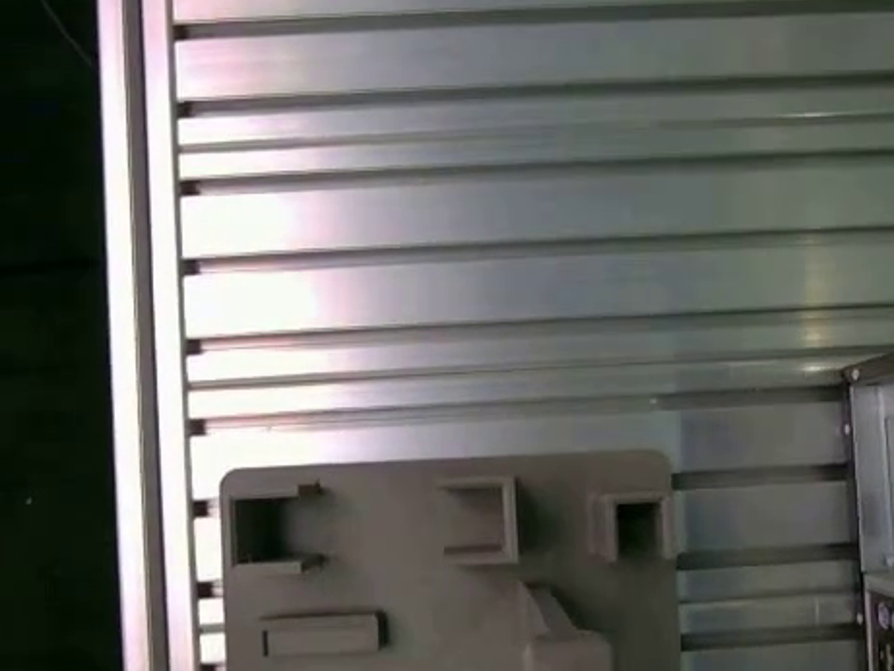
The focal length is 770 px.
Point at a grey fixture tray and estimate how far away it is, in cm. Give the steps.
Location: (454, 615)
Endpoints: (225, 662), (680, 638)
Size in pixels = √((680 - 225)² + (662 - 638)²) = 456 px
Real size ≈ 21.9 cm
Distance = focal length · real size / size in pixels = 770 · 21.9 / 456 = 37.0 cm
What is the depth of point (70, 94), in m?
1.213
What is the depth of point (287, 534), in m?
0.369
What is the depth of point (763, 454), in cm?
38.1
